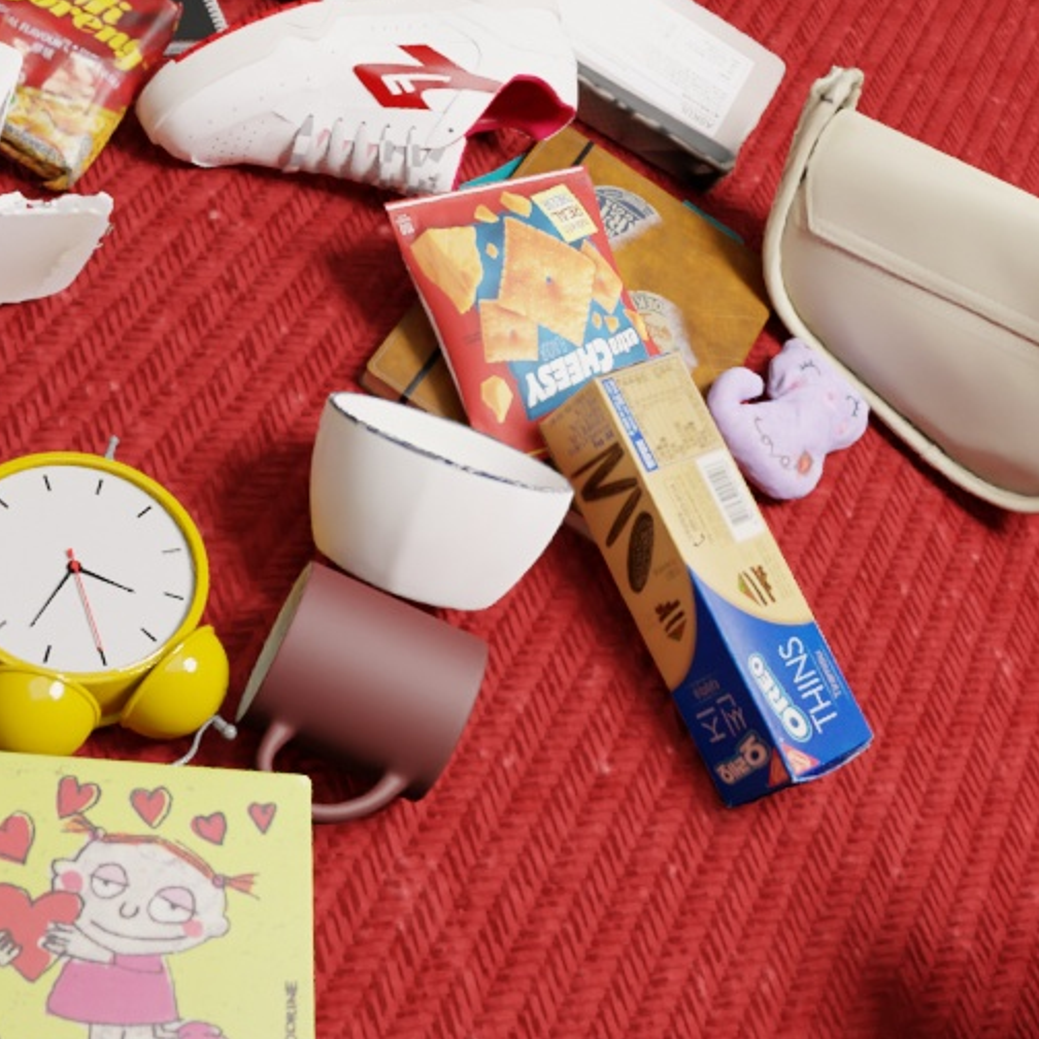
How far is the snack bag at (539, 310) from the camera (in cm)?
95.2
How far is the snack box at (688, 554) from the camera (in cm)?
88.4
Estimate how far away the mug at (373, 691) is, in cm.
77.8
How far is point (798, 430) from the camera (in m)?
0.986
